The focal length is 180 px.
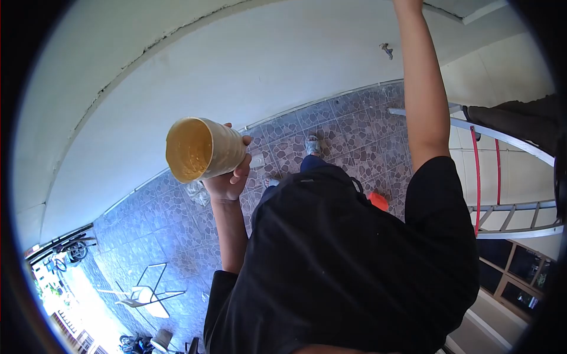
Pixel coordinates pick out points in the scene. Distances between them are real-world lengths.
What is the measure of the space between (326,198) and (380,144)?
4.480ft

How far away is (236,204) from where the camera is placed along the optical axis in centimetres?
37.4

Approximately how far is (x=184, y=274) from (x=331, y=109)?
2157 millimetres

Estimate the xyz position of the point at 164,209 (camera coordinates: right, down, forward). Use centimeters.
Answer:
(-120.7, 30.9, 141.5)

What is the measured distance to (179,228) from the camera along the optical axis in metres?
1.448

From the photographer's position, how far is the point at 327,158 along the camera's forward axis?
1.434m

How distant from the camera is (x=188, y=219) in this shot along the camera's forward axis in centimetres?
143.8

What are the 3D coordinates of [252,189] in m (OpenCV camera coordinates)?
(-0.306, 0.098, 1.446)

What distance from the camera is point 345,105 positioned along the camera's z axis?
4.577 ft

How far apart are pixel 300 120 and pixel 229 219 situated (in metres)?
1.174

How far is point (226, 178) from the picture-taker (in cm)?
32.8

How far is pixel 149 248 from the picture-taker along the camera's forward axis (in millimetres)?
1449

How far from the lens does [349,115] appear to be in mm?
1398

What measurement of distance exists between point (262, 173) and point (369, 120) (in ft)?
3.331

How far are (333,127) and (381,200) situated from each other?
0.772m

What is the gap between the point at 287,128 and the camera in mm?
1391

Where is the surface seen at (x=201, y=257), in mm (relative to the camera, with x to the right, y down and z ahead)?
(-861, 770, 1474)
